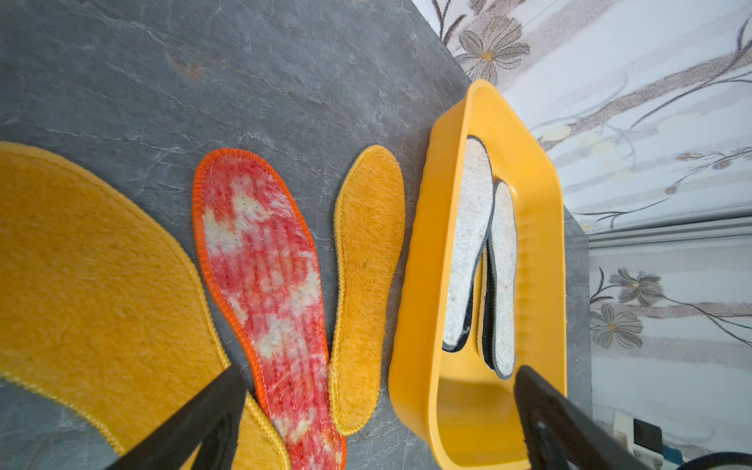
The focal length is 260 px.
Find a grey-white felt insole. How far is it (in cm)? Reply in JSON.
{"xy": [476, 190], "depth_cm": 32.9}
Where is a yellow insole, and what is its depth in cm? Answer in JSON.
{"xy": [369, 211], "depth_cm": 24.5}
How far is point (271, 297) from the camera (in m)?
0.182
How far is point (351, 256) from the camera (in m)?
0.223
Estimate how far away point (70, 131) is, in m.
0.137
